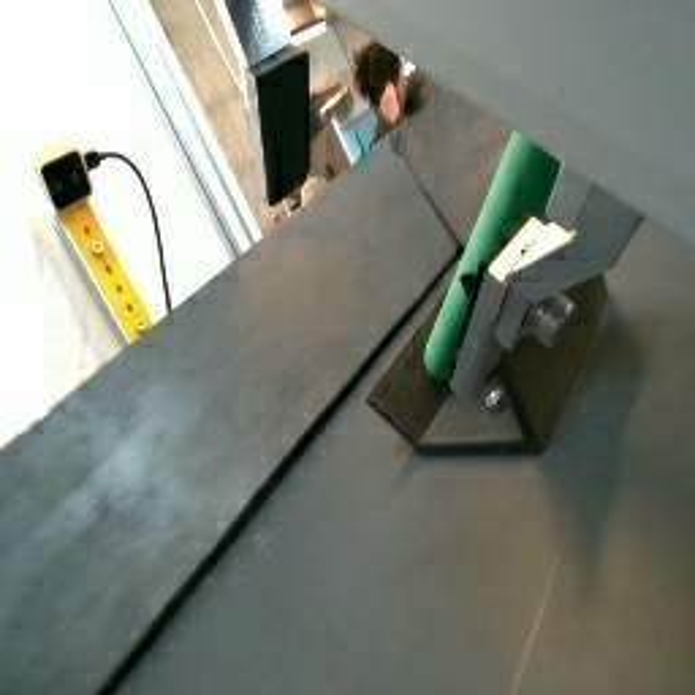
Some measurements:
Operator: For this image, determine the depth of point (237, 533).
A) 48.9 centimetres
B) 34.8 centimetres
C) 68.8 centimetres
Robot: B)
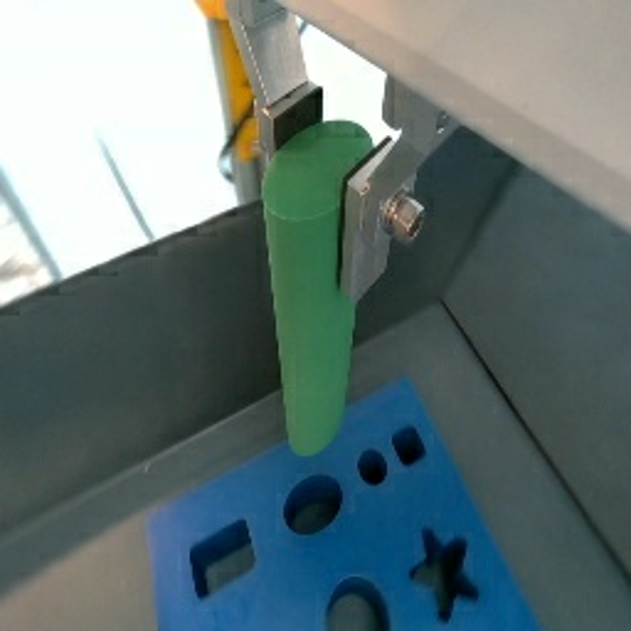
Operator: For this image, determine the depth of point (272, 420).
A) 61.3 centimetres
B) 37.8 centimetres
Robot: B)
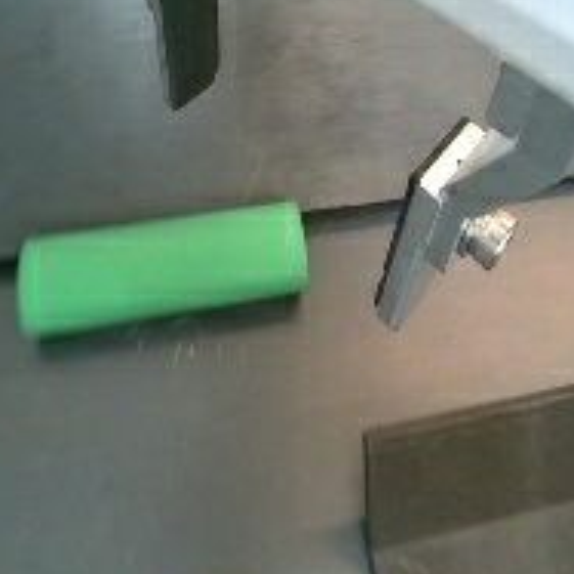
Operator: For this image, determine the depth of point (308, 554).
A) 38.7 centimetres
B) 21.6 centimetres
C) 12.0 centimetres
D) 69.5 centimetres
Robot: B)
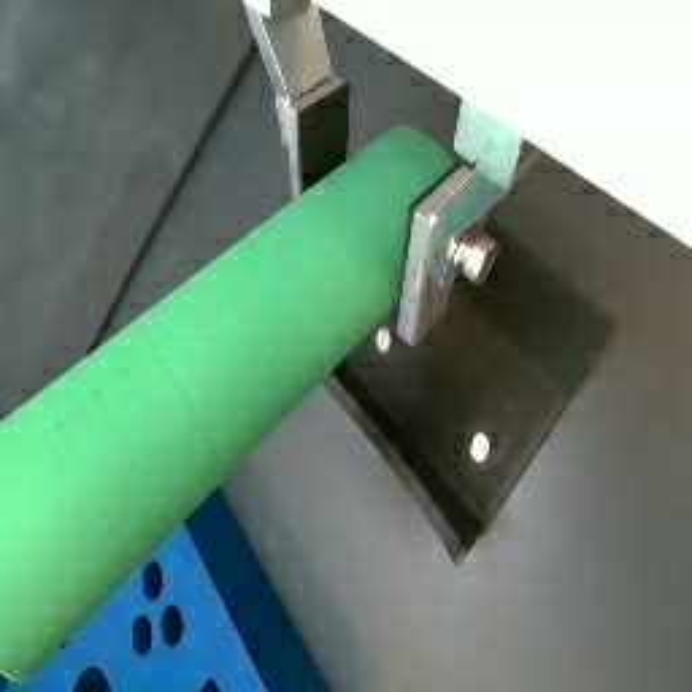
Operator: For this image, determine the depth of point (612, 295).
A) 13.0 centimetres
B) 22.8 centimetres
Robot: B)
